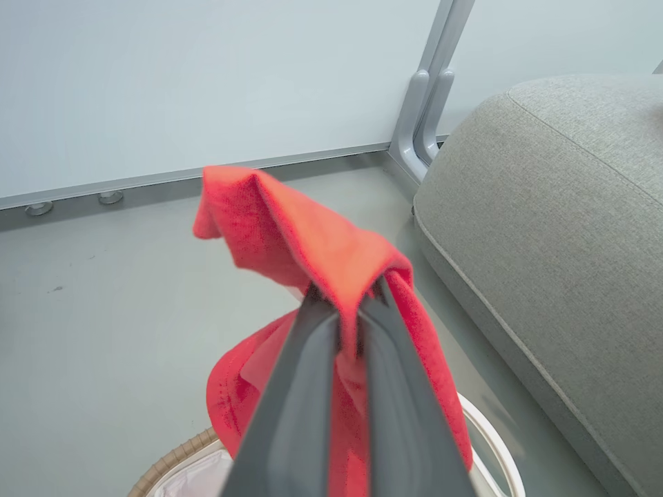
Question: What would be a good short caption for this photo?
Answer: Gripper lifting a red cloth

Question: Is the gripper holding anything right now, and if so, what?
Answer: Yes, it is holding a piece of red fabric.

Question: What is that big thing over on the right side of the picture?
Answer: A grey upholstered seat

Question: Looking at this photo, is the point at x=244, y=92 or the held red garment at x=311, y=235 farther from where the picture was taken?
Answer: the point at x=244, y=92

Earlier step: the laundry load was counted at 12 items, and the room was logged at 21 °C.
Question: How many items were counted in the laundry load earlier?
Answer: 12 items

